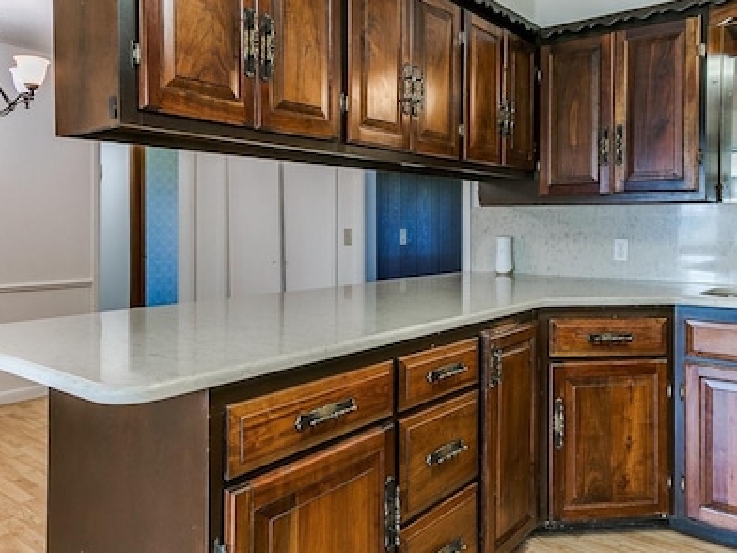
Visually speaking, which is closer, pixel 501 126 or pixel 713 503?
pixel 713 503

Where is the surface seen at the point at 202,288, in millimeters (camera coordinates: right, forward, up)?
(-1139, 4371, -72)

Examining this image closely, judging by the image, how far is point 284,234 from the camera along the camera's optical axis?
14.1 ft

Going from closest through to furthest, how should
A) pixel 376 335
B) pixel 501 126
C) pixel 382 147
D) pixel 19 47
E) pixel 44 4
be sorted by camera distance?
1. pixel 376 335
2. pixel 382 147
3. pixel 501 126
4. pixel 44 4
5. pixel 19 47

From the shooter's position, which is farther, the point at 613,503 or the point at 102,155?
the point at 102,155

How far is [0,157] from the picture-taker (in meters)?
4.28

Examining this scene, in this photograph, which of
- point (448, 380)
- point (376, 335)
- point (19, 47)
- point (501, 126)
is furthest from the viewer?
point (19, 47)

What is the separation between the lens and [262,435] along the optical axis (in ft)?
4.20

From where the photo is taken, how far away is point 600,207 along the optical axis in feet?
9.56

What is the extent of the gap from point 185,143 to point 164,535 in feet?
3.40

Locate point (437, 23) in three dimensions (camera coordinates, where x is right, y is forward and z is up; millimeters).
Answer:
(275, 2306, 997)

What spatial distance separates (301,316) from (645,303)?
1.31m

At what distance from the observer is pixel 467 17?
244cm

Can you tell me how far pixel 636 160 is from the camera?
248cm

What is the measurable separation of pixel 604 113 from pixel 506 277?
933mm

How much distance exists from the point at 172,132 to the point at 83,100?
0.23 m

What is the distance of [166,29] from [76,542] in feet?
4.02

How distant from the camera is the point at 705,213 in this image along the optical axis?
8.48ft

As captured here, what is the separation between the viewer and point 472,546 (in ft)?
6.41

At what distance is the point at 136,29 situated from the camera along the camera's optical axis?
1.46 m

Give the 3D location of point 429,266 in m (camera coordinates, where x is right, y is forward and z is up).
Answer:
(0.40, 3.85, 0.07)

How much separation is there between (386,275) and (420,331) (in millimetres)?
2370
